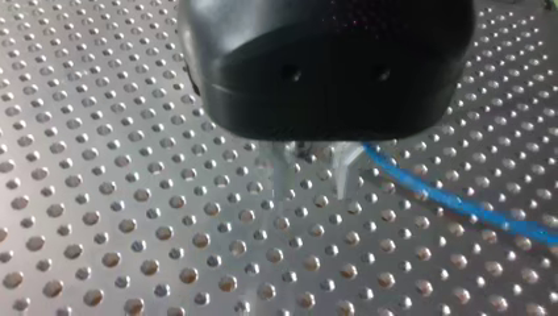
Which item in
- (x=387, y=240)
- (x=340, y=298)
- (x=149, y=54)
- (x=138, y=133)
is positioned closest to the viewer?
(x=340, y=298)

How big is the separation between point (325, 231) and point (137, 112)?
14.4 cm

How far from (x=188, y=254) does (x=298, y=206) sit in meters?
0.067

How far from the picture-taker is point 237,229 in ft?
0.724

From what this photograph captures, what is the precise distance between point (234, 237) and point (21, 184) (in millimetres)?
123

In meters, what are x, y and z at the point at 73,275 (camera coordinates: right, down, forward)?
(-0.104, 0.052, 0.198)

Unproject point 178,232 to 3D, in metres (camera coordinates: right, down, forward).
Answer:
(-0.057, 0.033, 0.216)

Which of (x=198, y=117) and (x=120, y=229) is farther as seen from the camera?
(x=198, y=117)

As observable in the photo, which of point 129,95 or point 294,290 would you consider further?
point 129,95

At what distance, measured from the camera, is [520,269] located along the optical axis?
0.224 meters

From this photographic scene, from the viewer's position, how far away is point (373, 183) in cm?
24.8

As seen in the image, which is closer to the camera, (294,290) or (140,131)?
(294,290)

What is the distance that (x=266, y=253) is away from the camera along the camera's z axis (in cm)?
21.4

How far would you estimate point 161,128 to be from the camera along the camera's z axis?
25.9 cm

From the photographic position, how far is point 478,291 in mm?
214

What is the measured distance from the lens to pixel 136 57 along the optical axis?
0.295 m

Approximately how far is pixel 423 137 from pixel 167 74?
0.608 ft

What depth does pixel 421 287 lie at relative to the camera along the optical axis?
212 millimetres

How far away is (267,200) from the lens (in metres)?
0.234

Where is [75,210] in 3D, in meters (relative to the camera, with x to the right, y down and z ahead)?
(-0.113, 0.021, 0.218)

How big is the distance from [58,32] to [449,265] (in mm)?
314

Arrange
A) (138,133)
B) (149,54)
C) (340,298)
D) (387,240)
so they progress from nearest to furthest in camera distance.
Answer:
(340,298) < (387,240) < (138,133) < (149,54)

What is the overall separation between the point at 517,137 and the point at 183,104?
234mm
